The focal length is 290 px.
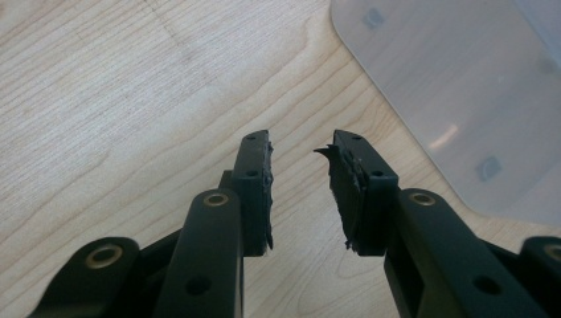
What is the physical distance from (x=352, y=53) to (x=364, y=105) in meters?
0.03

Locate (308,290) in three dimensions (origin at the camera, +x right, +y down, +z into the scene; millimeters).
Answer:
(16, 73, 158)

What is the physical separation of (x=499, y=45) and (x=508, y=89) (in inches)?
1.18

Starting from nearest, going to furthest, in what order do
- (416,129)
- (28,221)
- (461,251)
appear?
(461,251)
(28,221)
(416,129)

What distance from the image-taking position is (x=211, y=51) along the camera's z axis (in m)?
0.16

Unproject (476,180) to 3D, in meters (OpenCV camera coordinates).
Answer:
(0.122, 0.013, 0.177)

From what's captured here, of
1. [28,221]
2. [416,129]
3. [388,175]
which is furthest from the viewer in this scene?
[416,129]

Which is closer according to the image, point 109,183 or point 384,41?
point 109,183

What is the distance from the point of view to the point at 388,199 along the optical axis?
0.262 feet

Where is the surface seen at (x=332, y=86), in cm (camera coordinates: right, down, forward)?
(3.1, -4.3, 17.1)

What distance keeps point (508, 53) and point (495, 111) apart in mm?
42

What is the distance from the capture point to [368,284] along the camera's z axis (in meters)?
0.16

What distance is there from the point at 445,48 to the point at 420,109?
0.148ft

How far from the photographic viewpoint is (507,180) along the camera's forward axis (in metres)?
0.18

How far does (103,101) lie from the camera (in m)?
0.15

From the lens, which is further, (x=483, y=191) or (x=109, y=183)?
(x=483, y=191)

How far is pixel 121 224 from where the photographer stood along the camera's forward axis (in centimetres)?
14.9

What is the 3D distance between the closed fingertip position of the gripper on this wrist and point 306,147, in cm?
5.5

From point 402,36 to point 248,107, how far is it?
108mm

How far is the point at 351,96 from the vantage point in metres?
0.17

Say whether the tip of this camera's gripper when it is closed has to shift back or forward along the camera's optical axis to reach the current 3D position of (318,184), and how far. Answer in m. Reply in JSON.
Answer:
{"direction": "forward", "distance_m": 0.053}

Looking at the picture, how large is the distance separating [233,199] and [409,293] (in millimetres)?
49

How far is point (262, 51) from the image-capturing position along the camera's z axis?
167mm

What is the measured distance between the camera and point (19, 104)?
147 millimetres

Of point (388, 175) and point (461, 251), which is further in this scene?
point (388, 175)

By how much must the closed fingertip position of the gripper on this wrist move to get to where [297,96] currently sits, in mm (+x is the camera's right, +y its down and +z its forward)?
(0, -39, 56)

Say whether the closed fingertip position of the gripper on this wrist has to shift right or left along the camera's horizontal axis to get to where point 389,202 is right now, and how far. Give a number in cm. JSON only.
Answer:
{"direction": "right", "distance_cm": 2.1}
